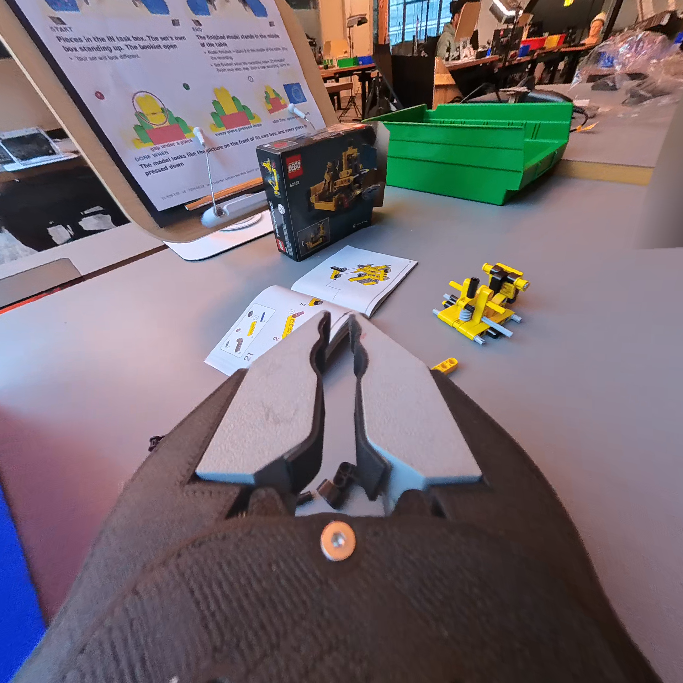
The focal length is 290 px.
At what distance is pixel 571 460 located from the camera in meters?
0.171

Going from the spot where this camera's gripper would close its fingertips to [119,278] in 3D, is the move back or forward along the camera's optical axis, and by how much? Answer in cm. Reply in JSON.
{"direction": "forward", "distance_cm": 22.3}

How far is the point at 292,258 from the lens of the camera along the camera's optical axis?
1.216 ft

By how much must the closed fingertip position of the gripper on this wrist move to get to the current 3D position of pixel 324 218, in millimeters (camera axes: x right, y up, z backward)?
(-21, 142, -214)

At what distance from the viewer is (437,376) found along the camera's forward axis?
92 mm

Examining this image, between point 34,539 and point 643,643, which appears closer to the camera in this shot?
point 643,643

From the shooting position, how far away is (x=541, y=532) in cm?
5.5

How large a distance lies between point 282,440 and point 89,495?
19.0 centimetres

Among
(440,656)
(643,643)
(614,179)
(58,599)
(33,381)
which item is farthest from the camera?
(614,179)

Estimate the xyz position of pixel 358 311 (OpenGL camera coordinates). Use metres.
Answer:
(0.016, 0.028, -0.267)

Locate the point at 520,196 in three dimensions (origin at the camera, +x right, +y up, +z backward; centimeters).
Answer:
(29.6, 23.9, -47.2)

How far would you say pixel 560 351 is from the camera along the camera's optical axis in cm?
23.0

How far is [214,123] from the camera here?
327 mm

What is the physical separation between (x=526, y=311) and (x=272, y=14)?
0.484 m

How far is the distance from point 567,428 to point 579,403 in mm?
26

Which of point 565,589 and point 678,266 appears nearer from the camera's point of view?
point 565,589

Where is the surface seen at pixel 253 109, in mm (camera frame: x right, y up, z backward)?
(-110, 288, -356)

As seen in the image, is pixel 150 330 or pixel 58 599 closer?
pixel 58 599

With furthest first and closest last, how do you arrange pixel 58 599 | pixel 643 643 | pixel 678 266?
pixel 678 266 > pixel 58 599 > pixel 643 643

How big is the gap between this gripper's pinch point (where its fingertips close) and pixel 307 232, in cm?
24.2

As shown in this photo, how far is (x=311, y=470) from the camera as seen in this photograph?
7.5 cm

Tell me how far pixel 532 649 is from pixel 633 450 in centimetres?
20.1

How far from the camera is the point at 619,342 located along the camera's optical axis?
232 millimetres

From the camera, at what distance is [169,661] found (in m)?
0.038

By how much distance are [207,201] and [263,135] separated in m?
0.126

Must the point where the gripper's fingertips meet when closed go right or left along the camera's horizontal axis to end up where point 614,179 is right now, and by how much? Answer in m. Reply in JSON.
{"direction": "right", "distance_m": 0.454}

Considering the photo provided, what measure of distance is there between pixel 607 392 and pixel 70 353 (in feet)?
1.491
